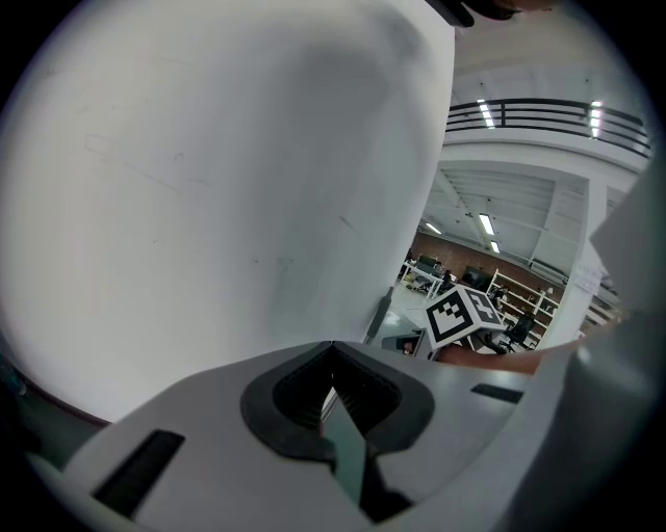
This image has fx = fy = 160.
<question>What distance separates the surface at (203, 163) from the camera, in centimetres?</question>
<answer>Maybe 11.5 centimetres.</answer>
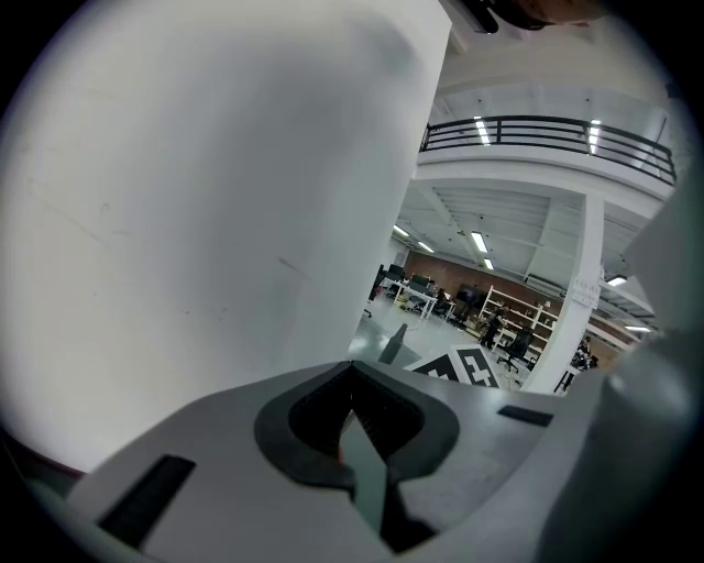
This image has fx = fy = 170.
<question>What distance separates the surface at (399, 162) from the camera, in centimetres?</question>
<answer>Maybe 25.7 centimetres.</answer>
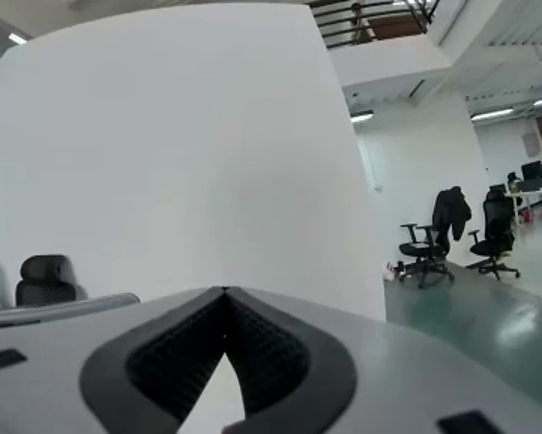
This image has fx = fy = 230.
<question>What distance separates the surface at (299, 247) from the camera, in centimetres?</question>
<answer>Maybe 75.9 centimetres.</answer>
